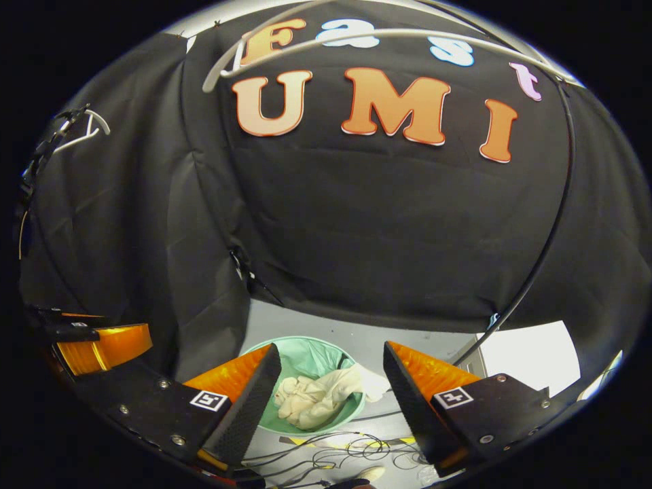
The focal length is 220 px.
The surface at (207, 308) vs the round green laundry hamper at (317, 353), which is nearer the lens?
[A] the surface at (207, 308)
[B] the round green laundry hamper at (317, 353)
[B]
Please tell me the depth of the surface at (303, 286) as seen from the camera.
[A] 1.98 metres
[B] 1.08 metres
[B]
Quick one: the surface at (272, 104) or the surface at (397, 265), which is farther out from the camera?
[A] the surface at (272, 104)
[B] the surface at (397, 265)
[B]
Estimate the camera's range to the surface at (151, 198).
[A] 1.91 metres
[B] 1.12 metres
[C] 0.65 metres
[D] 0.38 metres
[C]
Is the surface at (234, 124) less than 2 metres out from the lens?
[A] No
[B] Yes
[B]
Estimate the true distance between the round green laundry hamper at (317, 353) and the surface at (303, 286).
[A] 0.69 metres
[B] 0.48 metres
[B]
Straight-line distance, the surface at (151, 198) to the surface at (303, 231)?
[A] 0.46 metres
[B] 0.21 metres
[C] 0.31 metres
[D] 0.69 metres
[D]
